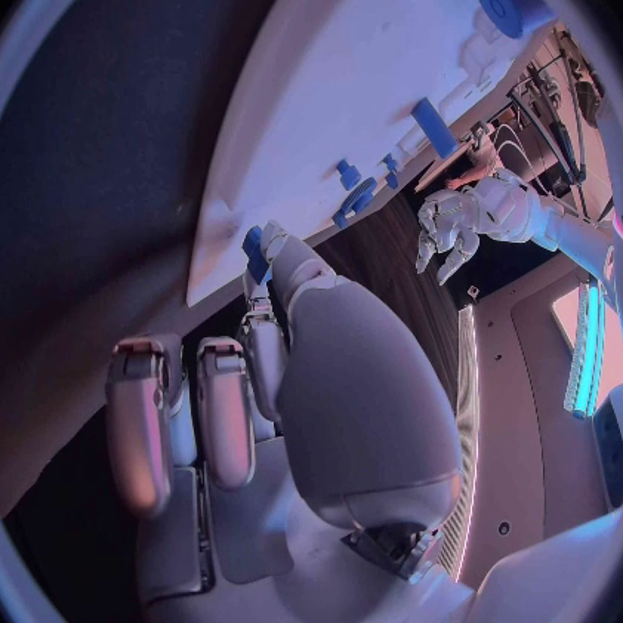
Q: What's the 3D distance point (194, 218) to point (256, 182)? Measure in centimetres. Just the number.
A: 4.4
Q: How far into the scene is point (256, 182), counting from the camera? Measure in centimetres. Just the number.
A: 7.6
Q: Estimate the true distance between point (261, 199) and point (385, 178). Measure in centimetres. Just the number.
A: 29.7
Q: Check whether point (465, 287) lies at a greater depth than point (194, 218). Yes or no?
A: Yes
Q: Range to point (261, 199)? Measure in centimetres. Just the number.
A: 8.8
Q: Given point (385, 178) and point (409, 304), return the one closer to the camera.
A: point (385, 178)
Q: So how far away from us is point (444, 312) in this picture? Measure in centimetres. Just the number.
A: 207.4
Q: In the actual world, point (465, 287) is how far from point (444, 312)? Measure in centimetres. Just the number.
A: 137.1
